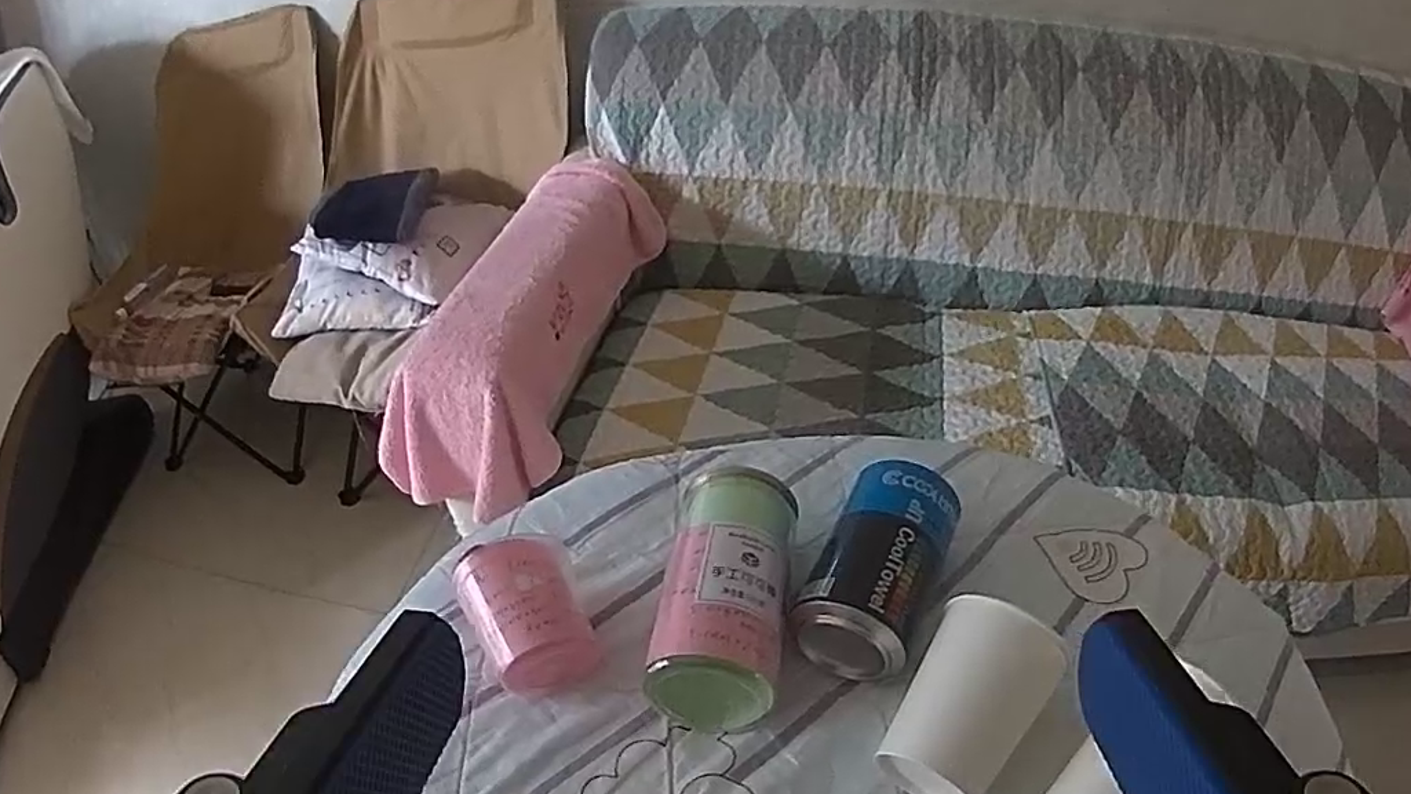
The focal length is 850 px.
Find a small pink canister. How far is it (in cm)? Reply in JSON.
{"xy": [527, 616], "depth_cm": 40.9}
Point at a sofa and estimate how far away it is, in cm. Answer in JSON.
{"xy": [1061, 251], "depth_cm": 134.9}
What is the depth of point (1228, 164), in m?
1.260
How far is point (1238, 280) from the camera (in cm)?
131.9
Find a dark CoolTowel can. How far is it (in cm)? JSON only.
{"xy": [878, 575], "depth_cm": 42.2}
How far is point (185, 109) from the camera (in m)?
1.581
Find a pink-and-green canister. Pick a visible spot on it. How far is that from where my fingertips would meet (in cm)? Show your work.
Where the fingertips would meet: pixel (762, 606), depth ~ 13.1 cm
Pink-and-green canister: pixel (726, 603), depth ~ 40.6 cm
Ahead = object depth - fingertip depth = 40.6 - 13.1 = 27.5 cm
Right of the fingertips ~ -1.8 cm
Down from the fingertips ~ 7.2 cm
Distance = sqrt(ahead**2 + right**2 + down**2) = sqrt(27.5**2 + (-1.8)**2 + 7.2**2) = 28.5 cm
